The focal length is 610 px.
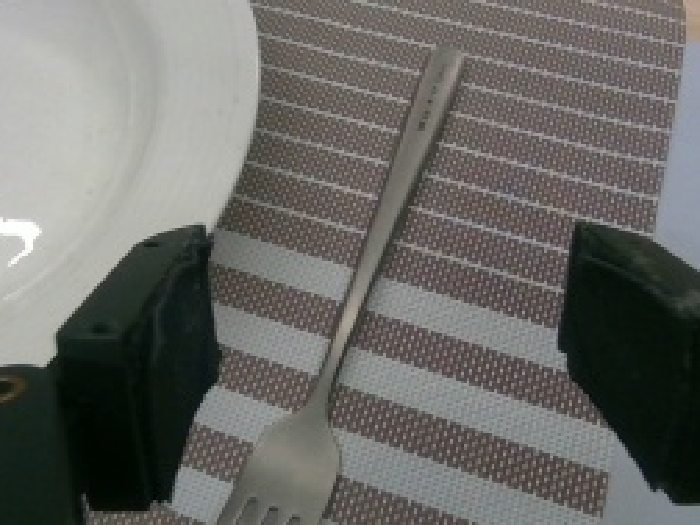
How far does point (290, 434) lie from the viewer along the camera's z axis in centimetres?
16.1

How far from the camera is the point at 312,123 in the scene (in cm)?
20.4

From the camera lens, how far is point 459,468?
15.6cm

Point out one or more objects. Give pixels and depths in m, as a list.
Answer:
- steel fork [368, 265]: 0.179 m

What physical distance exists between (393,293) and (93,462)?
0.112m

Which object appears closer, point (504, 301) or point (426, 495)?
point (426, 495)

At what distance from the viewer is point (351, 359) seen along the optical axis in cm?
17.0

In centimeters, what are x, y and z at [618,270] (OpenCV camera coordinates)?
(3.9, 0.1, 8.8)

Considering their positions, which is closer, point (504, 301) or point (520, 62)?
point (504, 301)

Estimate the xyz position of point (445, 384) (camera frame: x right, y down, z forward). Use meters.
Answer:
(0.026, 0.034, 0.166)

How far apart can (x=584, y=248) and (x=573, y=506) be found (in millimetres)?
87

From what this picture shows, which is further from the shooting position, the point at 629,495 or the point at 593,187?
the point at 593,187

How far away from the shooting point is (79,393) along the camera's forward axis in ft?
0.244

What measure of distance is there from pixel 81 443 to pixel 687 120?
0.202 metres

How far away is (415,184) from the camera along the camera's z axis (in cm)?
19.1

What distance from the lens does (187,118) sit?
169mm

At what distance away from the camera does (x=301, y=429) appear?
0.531 feet

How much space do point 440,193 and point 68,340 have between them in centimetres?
13.8
